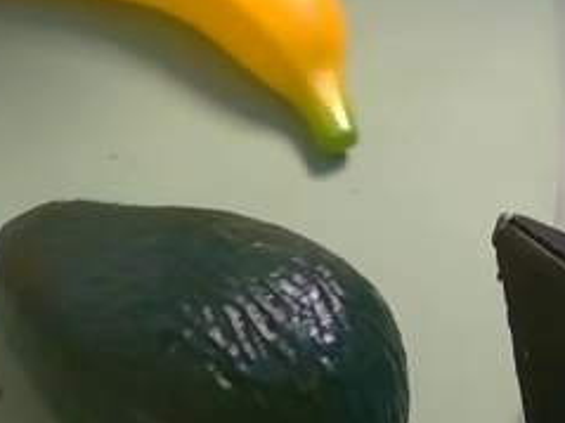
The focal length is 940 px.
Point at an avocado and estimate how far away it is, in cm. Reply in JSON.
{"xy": [204, 358], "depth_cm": 16.3}
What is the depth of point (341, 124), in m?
0.250
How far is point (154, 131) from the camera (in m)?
0.256
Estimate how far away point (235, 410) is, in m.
0.161
